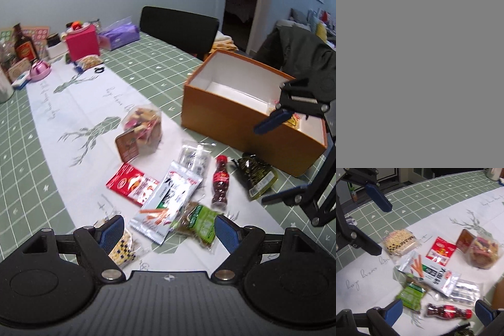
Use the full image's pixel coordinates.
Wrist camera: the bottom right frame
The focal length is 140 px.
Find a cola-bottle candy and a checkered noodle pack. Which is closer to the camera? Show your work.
Cola-bottle candy: at (449, 311), depth ≈ 28.0 cm
Checkered noodle pack: at (400, 242), depth ≈ 35.3 cm
Compare the depths: 28.0 < 35.3
Closer: cola-bottle candy
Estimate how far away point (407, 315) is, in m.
0.291
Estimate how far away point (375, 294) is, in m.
0.301
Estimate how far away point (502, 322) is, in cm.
7.3
